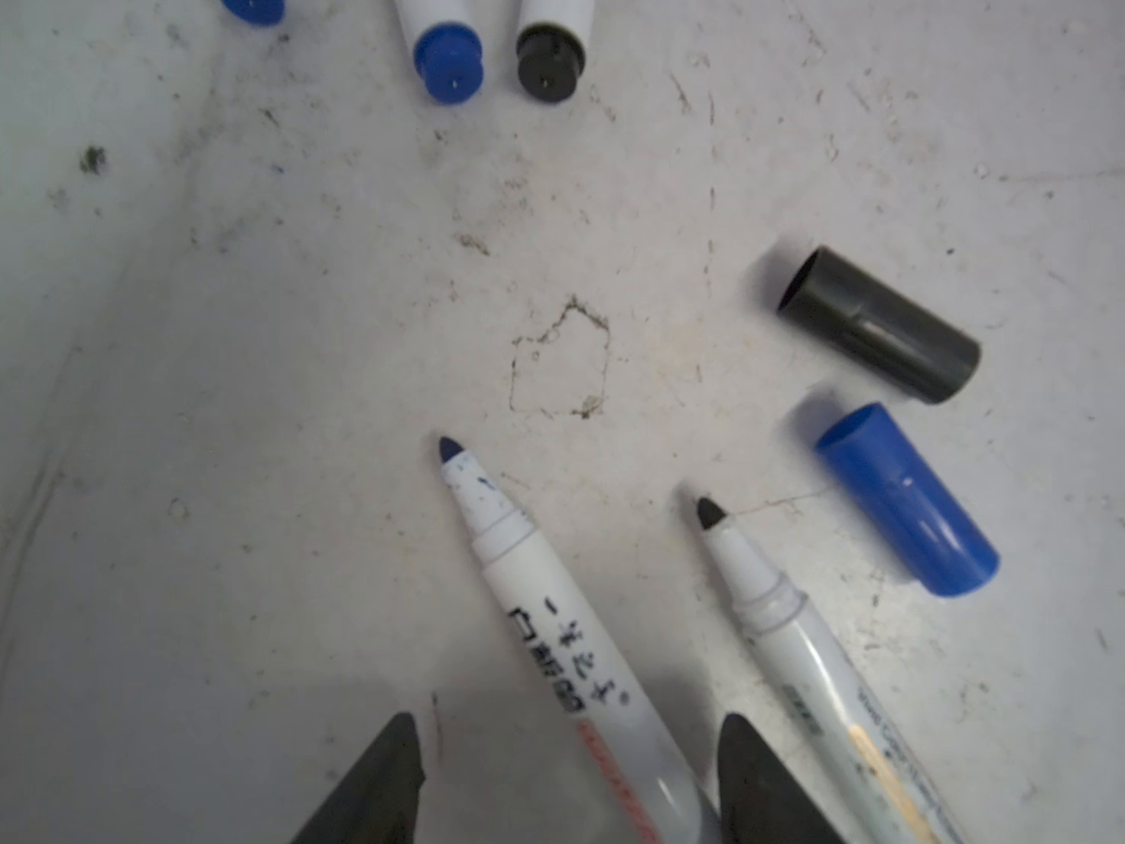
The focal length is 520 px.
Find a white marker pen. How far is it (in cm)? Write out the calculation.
Location: (558, 629)
Endpoints: (556, 697), (622, 657)
Size in pixels = √((622 − 556)² + (697 − 657)²) = 77 px
Physical size ≈ 1.4 cm
Distance = focal length × physical size ÷ size in pixels = 520 × 1.4 ÷ 77 = 9.5 cm
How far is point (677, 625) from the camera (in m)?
0.10
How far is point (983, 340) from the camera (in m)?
0.10
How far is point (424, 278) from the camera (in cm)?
10.7
